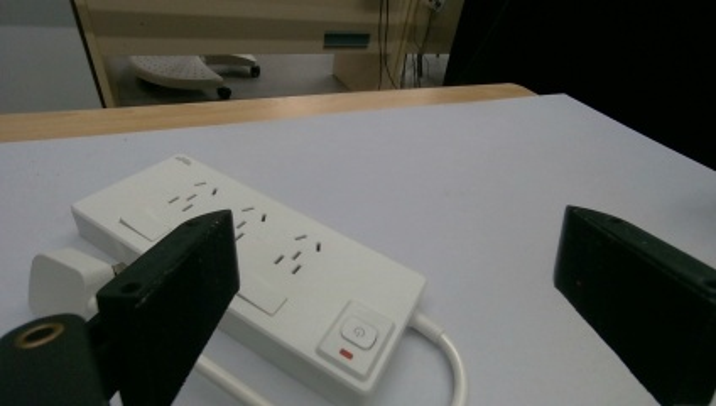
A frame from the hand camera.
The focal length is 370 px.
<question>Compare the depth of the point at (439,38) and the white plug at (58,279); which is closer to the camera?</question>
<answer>The white plug at (58,279), by the look of it.</answer>
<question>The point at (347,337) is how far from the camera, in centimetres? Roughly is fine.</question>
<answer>About 19cm from the camera.</answer>
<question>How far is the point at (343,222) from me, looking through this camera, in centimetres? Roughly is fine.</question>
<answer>About 30cm.</answer>
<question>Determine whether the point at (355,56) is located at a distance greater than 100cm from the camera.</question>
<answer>yes</answer>
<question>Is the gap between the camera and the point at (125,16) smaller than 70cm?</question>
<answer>no</answer>
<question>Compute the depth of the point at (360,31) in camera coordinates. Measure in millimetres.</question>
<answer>Depth: 1511mm.</answer>
